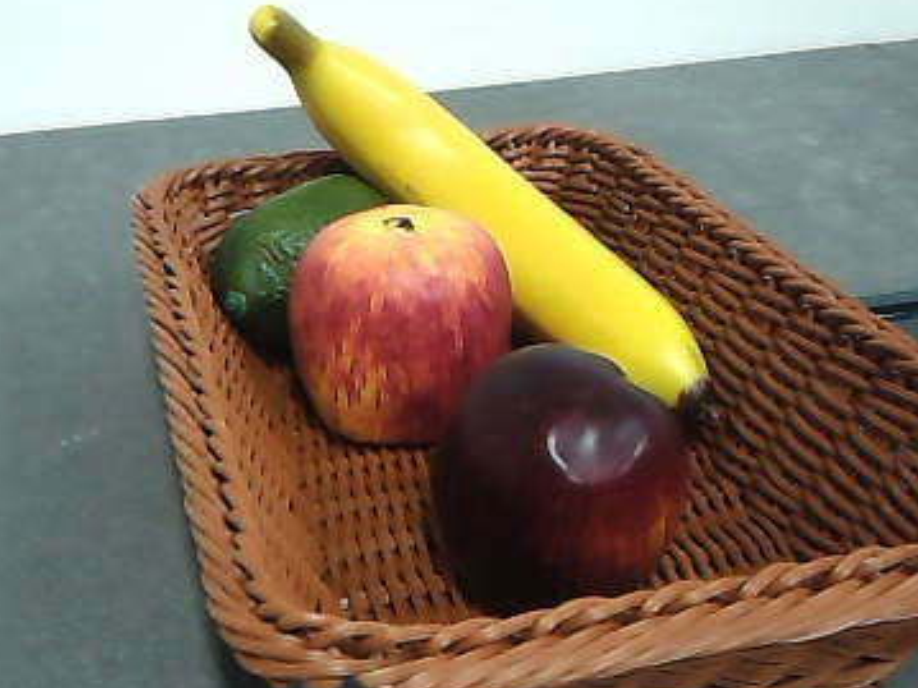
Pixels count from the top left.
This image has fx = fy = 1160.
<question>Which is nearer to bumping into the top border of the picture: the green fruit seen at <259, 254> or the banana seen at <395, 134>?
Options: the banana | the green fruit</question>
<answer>the banana</answer>
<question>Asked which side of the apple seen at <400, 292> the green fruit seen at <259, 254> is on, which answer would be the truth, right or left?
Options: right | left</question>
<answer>left</answer>
